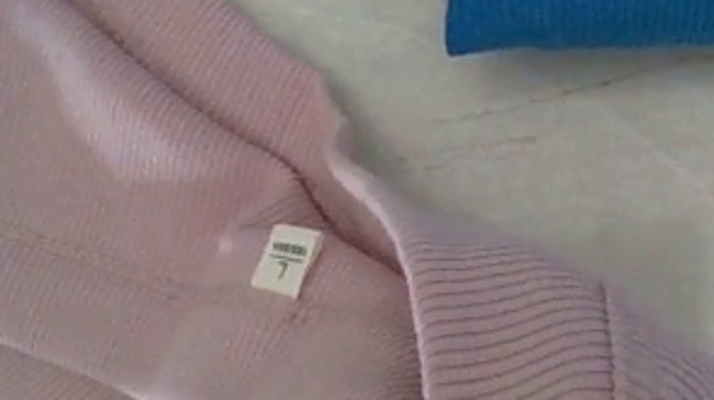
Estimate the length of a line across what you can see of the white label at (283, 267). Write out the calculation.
Actual span ≈ 1.3 cm
Opposite edges: (272, 291), (302, 227)
Span in the image = √((302 − 272)² + (291 − 227)²) = 71 px
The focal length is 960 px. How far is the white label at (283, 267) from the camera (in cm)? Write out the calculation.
Distance = focal length × actual span / span in the image = 960 × 1.3 / 71 = 17.6 cm
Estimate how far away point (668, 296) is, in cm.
17.7
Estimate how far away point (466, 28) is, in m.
0.158
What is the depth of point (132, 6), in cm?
18.7
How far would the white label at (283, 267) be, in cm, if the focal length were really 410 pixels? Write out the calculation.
Distance = focal length × actual span / span in the image = 410 × 1.3 / 71 = 7.5 cm
